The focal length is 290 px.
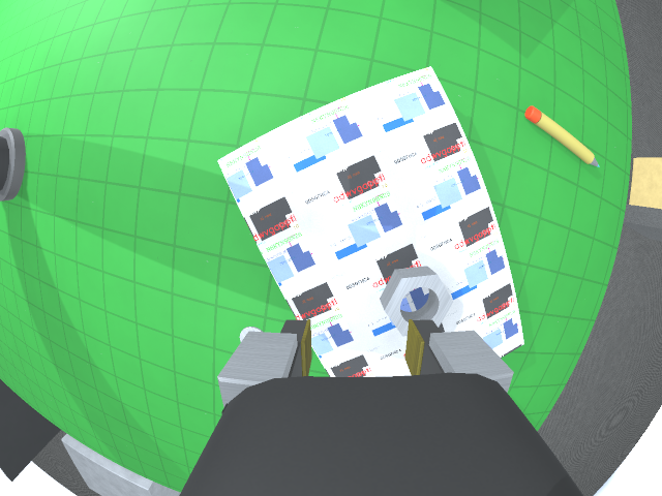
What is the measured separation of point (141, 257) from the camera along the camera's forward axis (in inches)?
8.25

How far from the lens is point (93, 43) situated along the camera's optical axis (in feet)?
0.55

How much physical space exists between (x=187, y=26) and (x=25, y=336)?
45.0 centimetres

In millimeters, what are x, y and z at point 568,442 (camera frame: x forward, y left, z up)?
(1441, -1970, -1618)

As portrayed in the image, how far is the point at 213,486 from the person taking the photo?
0.04m

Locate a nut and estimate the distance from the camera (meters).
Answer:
(408, 282), 0.165 meters

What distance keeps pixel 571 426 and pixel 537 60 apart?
2596mm

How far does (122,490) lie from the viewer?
72.0cm

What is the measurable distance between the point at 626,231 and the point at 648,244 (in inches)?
14.34

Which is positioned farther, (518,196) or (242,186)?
(518,196)

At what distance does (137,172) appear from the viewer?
19.6 centimetres

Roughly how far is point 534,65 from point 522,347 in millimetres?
258

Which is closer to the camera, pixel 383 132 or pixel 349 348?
pixel 383 132

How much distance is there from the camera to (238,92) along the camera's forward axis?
0.18m

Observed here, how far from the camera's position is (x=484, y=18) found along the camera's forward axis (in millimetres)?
167

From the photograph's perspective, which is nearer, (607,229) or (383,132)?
(383,132)

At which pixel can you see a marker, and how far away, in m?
(561, 134), 0.175 m

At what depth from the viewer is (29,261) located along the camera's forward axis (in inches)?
8.39

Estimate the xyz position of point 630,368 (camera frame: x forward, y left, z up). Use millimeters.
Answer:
(1313, -2454, -987)

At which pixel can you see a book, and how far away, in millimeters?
[374,220], 179 millimeters
